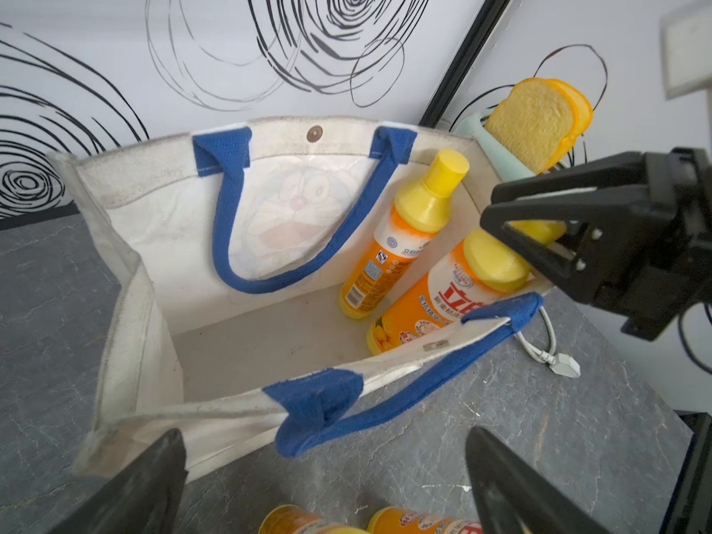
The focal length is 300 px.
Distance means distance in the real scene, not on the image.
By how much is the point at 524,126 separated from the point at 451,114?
308 mm

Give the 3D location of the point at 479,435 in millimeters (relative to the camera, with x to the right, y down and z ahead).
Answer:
(36, 46, 92)

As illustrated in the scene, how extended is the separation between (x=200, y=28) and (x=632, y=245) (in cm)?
45.3

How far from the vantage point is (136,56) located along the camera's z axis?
0.323 meters

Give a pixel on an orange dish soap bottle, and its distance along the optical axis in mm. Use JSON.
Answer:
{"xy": [433, 305], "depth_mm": 282}

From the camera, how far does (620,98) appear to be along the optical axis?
1.718 ft

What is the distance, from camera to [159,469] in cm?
7.4

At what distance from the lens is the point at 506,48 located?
0.614m

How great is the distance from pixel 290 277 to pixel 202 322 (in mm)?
111

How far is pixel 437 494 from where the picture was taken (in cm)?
34.6

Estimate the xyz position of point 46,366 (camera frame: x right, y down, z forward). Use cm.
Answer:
(-31.2, 9.3, 26.5)

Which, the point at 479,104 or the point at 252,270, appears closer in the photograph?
the point at 252,270

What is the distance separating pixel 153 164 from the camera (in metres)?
0.159

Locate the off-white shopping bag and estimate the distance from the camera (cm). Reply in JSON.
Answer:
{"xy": [141, 216], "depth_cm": 17.0}

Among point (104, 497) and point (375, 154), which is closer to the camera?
point (104, 497)

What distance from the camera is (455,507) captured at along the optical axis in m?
0.346

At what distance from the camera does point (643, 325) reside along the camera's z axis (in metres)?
0.178

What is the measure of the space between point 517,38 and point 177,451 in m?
0.766

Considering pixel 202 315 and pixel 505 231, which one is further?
pixel 202 315
